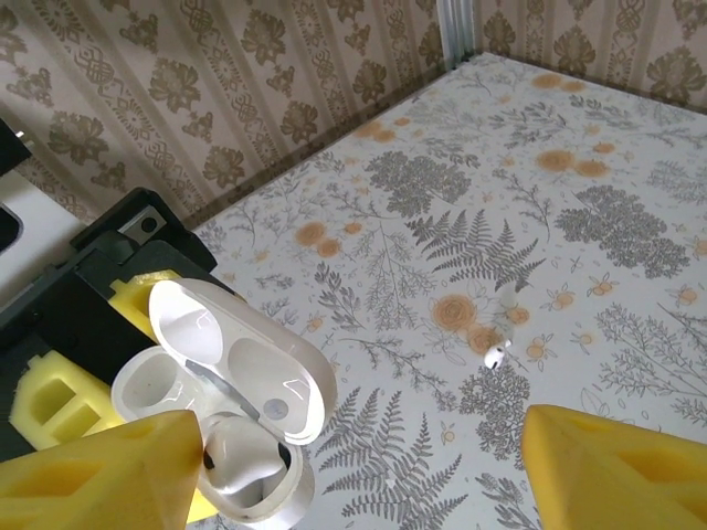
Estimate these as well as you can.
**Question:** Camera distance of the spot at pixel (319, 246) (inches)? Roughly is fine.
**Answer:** About 21in from the camera.

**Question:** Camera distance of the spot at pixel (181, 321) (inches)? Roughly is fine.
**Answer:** About 5in from the camera.

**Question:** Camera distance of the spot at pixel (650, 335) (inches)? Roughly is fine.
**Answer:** About 14in from the camera.

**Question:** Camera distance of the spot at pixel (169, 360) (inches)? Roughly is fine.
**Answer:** About 5in from the camera.

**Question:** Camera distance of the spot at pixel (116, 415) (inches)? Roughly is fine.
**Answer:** About 4in from the camera.

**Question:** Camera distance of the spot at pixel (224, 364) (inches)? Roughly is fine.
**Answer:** About 4in from the camera.

